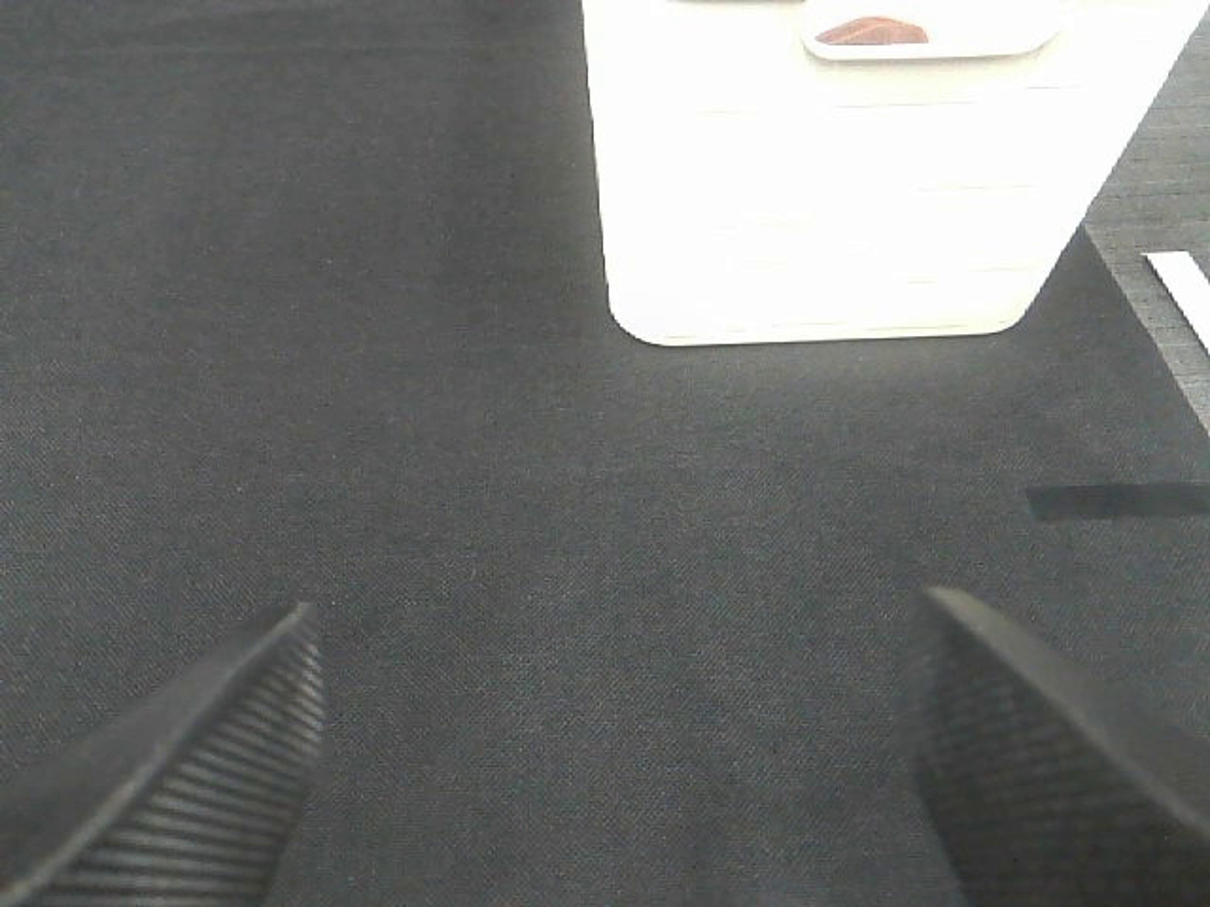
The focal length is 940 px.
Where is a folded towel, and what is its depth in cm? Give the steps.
Position in the image: (868, 29)
Endpoints: (825, 31), (923, 31)
Size in pixels = 923 - 825 = 98 px
True size ~ 3.5 cm
Depth = focal length * true size / size in pixels = 940 * 3.5 / 98 = 33.6 cm
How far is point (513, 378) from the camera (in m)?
0.472
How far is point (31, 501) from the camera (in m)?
0.421
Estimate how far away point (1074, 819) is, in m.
0.083
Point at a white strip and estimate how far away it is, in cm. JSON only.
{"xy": [1190, 290], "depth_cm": 52.3}
